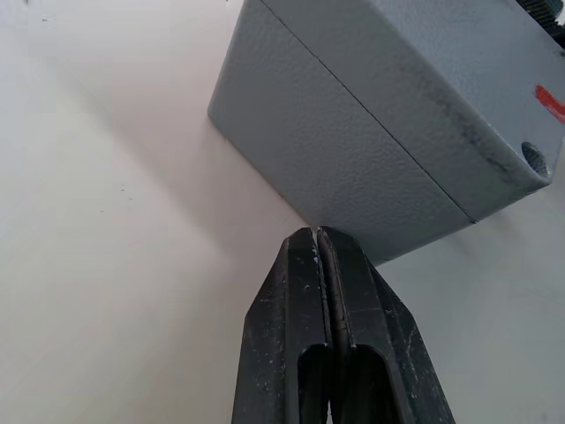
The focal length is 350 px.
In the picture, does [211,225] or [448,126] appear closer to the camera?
[448,126]

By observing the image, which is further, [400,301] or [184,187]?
[184,187]

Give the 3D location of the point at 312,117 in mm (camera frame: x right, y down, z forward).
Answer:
(7, -21, 79)

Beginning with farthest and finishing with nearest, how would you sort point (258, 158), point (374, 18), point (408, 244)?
1. point (258, 158)
2. point (408, 244)
3. point (374, 18)

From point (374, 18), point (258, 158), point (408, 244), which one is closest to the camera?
point (374, 18)

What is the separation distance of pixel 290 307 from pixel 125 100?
0.080m

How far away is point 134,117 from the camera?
0.101 metres

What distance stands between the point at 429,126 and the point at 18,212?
9.2cm

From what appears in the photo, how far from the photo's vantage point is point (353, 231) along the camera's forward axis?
0.302 ft

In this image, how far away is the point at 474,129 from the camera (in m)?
0.060

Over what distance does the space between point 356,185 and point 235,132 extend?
4.2 cm

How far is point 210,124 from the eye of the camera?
0.357 feet

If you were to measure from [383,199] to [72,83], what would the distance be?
0.302 feet

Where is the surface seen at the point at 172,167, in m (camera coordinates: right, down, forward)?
(-0.032, -0.012, 0.098)

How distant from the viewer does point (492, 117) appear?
61 mm

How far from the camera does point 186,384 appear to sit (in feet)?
0.251

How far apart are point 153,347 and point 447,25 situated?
93 mm

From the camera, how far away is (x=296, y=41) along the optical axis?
70 millimetres

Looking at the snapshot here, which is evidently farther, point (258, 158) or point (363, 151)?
point (258, 158)

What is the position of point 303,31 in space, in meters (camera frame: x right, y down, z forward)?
(0.004, -0.035, 0.068)

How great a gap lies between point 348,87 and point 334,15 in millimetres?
13

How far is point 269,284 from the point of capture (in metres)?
0.073

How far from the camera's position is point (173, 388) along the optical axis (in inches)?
2.98
